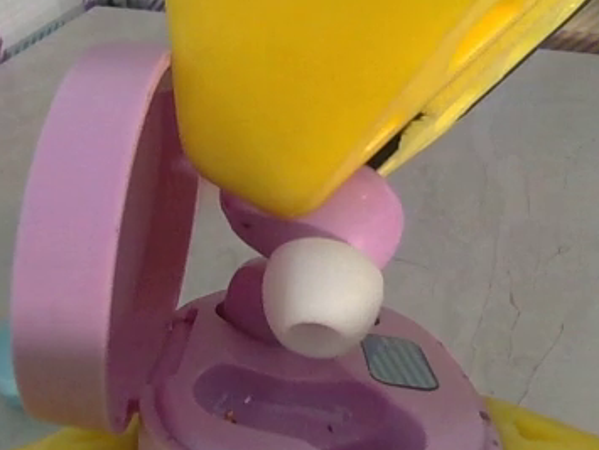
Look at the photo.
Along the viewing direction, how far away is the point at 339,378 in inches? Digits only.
2.9
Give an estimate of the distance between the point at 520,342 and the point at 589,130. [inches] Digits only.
8.1
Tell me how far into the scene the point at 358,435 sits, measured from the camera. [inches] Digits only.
2.7
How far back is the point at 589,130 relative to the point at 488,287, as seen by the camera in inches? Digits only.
4.3
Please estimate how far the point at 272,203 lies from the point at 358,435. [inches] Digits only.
1.0
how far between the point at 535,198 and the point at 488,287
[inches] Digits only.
3.3
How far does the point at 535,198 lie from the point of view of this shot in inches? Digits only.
15.3
